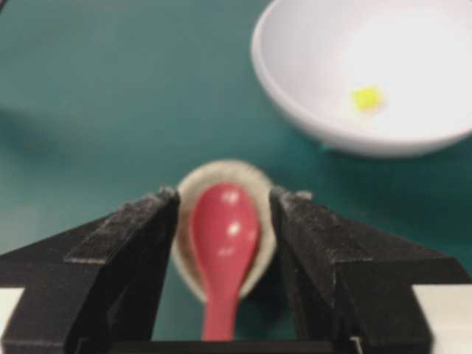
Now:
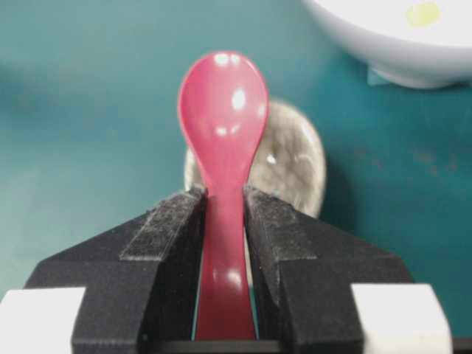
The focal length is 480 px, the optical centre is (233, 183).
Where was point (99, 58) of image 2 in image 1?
[98, 110]
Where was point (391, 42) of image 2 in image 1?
[334, 132]
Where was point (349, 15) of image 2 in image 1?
[302, 110]
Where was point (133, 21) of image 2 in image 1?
[129, 79]
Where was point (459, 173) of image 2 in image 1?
[388, 231]
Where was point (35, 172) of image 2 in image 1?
[39, 209]
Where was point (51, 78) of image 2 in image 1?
[55, 125]
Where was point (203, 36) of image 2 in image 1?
[189, 97]
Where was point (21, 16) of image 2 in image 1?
[31, 66]
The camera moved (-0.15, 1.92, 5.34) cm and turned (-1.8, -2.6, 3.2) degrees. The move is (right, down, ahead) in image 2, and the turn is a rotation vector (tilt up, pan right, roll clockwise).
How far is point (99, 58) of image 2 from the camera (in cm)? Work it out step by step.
Match in image 1: (98, 110)
Lens distortion: small
With the camera's turn undone = (98, 110) rotated by (1.8, 2.6, -3.2) degrees = (116, 102)
Disparity in y = 102 - 58 = 44 px
Pixels from centre = 102 - 183 = -81 px
Depth = (focal length · move down - pixels from centre · move ahead) / disparity = (480 · 1.92 - (-81) · 5.34) / 44 = (921.6 - (-432.54)) / 44 = 1354.14 / 44 = 30.8 cm
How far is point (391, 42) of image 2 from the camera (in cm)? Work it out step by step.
Match in image 1: (334, 132)
Lens distortion: small
With the camera's turn undone = (334, 132) rotated by (1.8, 2.6, -3.2) degrees = (354, 110)
Disparity in y = 110 - 42 = 68 px
Pixels from centre = 110 - 183 = -73 px
Depth = (focal length · move down - pixels from centre · move ahead) / disparity = (480 · 1.92 - (-73) · 5.34) / 68 = (921.6 - (-389.82)) / 68 = 1311.42 / 68 = 19.3 cm
